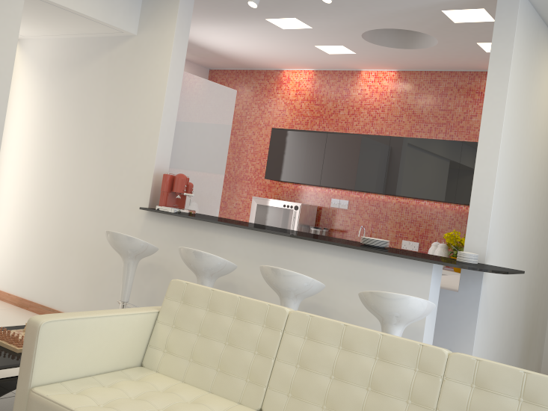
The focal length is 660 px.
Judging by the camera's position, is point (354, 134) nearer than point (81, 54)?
No

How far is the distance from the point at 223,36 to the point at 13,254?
3.28 m

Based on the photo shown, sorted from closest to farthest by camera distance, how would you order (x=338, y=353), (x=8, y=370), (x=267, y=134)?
1. (x=338, y=353)
2. (x=8, y=370)
3. (x=267, y=134)

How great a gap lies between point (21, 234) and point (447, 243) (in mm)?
4461

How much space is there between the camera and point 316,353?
3.12 metres

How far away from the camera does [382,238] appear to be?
790 cm

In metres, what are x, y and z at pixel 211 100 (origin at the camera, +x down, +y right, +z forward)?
(-1.05, -0.62, 6.54)

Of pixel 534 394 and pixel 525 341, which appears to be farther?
pixel 525 341

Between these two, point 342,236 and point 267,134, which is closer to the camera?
point 342,236

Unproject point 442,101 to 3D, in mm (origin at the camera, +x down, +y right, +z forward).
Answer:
(-1191, 1911, 7619)

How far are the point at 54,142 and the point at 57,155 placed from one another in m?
0.15

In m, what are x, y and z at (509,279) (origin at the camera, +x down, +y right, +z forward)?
(0.59, 1.87, 5.43)

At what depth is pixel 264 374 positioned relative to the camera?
3211 mm

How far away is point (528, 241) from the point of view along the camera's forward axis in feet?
19.2

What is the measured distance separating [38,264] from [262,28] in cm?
331

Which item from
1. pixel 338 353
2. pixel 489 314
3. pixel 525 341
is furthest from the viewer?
pixel 525 341

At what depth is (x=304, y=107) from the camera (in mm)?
8591

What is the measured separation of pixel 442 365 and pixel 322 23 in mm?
4266

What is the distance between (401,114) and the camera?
787cm

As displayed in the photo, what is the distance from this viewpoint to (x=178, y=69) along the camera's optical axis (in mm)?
5817

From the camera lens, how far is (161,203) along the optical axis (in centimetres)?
557

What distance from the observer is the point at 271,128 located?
8846 mm

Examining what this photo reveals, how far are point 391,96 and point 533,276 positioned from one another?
9.22ft
